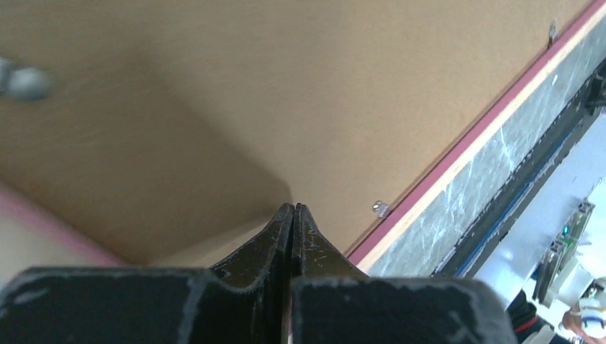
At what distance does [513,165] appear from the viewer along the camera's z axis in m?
0.358

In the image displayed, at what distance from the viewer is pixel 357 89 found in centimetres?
15.7

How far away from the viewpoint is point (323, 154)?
0.530ft

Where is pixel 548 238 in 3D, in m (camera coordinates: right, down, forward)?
(0.524, 0.141, 0.714)

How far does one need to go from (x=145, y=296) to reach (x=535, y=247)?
2.553 feet

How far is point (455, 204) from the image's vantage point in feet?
1.005

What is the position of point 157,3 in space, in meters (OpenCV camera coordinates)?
(-0.041, -0.048, 0.096)

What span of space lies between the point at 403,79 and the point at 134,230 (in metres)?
0.140

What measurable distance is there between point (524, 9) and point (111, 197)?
258 mm

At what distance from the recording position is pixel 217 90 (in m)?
0.118

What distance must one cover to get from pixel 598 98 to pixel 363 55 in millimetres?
446

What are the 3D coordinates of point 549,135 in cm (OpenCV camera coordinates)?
(28.9, -4.2, 39.2)

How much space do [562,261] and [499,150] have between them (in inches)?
29.45

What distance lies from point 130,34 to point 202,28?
0.068ft

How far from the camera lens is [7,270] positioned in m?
0.102

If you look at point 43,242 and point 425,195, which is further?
point 425,195

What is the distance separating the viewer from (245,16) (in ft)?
0.371

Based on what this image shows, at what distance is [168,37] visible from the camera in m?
0.102

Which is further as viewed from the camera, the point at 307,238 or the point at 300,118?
the point at 300,118

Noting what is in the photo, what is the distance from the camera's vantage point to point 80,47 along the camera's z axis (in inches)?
3.55

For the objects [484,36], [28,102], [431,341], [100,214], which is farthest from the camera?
[484,36]

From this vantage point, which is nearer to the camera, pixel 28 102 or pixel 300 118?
pixel 28 102

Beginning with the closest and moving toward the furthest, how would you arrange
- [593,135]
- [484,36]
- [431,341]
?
1. [431,341]
2. [484,36]
3. [593,135]
